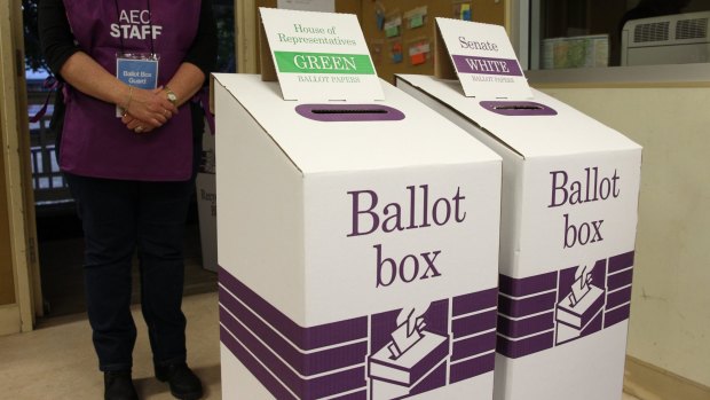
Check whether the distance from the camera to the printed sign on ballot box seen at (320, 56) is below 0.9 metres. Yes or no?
no
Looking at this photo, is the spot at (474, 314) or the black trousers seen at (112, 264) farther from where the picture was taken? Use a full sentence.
Of the pair the spot at (474, 314) and the black trousers seen at (112, 264), the one farther out is the black trousers seen at (112, 264).
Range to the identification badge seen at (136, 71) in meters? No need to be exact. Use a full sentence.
From where the picture was taken, the identification badge seen at (136, 71) is about 3.1 metres away.
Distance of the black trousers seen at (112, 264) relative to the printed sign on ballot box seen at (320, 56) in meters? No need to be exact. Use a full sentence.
The 3D distance between the printed sign on ballot box seen at (320, 56) and the black trousers seen at (112, 264) comes to 1.4 metres.
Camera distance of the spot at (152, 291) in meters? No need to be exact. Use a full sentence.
The spot at (152, 291) has a depth from the camera of 3.4 metres.
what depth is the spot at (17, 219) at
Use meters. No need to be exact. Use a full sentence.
Relative to the camera, the spot at (17, 219) sits at a depth of 4.3 metres.
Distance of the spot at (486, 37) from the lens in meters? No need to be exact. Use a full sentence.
The range from the camera to the spot at (486, 37) is 2.5 metres.
